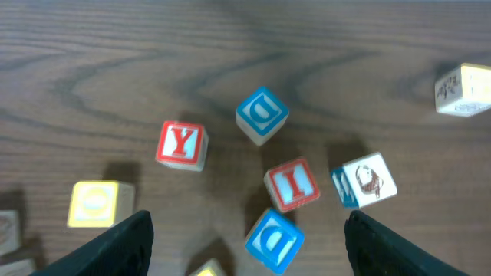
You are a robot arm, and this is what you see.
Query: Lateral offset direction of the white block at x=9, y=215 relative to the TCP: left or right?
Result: Left!
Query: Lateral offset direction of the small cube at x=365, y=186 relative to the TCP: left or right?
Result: Right!
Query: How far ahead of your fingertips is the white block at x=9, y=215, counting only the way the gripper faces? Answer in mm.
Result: The white block at x=9, y=215 is 70 mm ahead.
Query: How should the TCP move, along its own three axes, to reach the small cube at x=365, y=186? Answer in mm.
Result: The hand-frame displacement from the fingertips to the small cube at x=365, y=186 is 82 mm to the right, 33 mm down and 69 mm forward.
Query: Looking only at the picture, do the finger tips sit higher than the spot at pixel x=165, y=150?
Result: No.
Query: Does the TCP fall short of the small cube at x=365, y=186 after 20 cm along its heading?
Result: No.
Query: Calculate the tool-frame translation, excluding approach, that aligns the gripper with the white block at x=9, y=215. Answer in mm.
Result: Move 178 mm to the left and 62 mm down.
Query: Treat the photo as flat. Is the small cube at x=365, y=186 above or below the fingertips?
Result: The small cube at x=365, y=186 appears above the fingertips in the photo.
